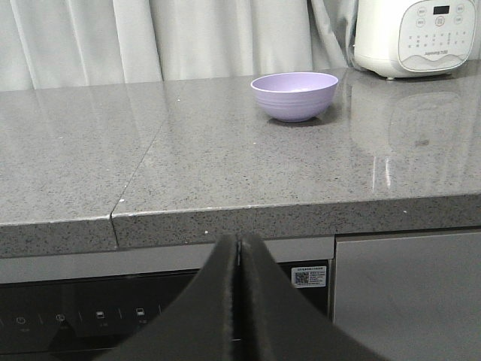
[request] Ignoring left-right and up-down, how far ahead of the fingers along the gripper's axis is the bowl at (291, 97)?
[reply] About 434 mm
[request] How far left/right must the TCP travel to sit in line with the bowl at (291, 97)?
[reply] 77 mm right
